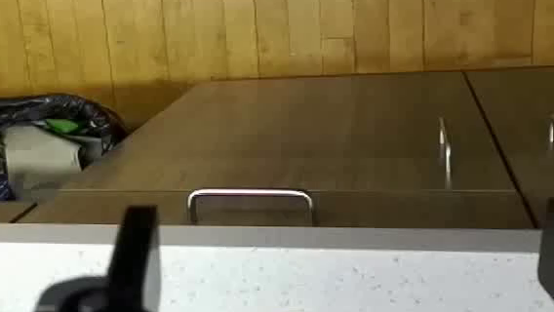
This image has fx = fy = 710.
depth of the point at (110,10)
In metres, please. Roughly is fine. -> 1.32m
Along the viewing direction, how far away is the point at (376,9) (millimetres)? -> 1246mm
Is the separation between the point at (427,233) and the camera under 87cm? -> yes
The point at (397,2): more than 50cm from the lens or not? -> yes
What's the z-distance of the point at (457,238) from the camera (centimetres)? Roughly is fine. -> 45cm
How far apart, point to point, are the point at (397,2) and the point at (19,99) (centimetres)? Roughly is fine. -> 67cm
